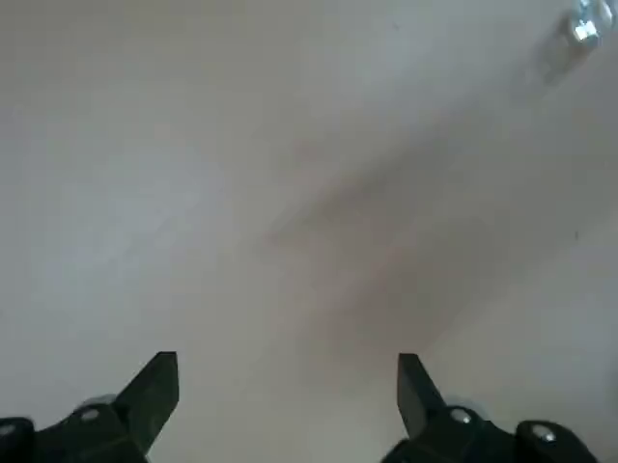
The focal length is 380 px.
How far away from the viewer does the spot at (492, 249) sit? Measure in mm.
537 millimetres.
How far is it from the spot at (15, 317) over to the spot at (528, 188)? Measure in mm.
700 millimetres.
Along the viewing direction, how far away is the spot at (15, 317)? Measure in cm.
45.9 centimetres.
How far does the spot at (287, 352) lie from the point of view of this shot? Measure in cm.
51.6 centimetres.
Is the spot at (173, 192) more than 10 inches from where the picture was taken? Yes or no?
Yes.
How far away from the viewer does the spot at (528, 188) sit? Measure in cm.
53.1 centimetres.
